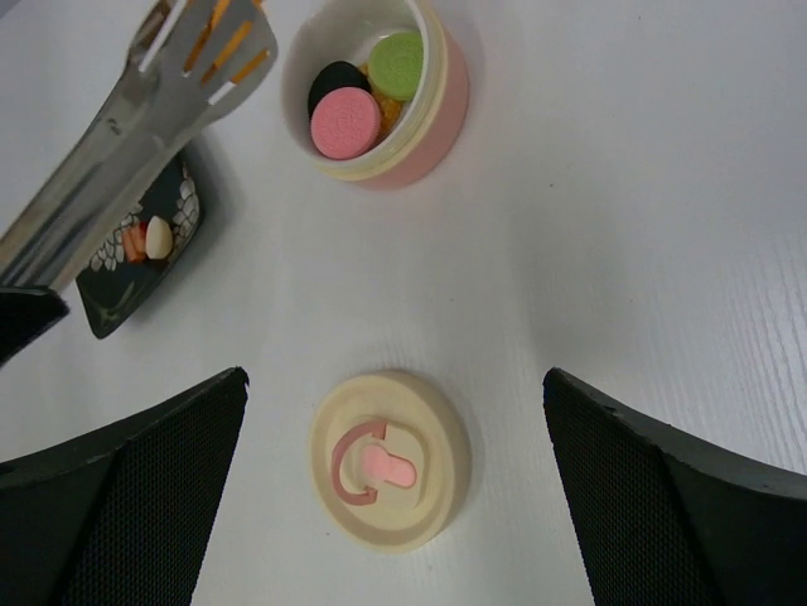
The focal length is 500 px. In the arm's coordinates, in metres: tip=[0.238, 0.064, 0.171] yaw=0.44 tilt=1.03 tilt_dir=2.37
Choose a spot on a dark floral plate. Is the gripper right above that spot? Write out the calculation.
Dark floral plate: at (114, 284)
Where the gripper would land: (534, 357)
Error right in the picture ≈ -0.404 m
Error up in the picture ≈ 0.060 m
Picture right, in the arm's axes = (cos(yaw), sin(yaw)) = (cos(0.44), sin(0.44)) = (0.905, 0.426)
Picture up, in the arm's axes = (-sin(yaw), cos(yaw)) = (-0.426, 0.905)
Move = error right * picture right + error up * picture up = -0.404 * (0.905, 0.426) + 0.060 * (-0.426, 0.905) = (-0.391, -0.118) m
Target = tip + move = (0.238, 0.064) + (-0.391, -0.118) = (-0.153, -0.054) m
Length of the move = sqrt((-0.391)^2 + (-0.118)^2) = 0.408 m
Lined up (within 0.02 m)? 0.408 >= 0.02, so no
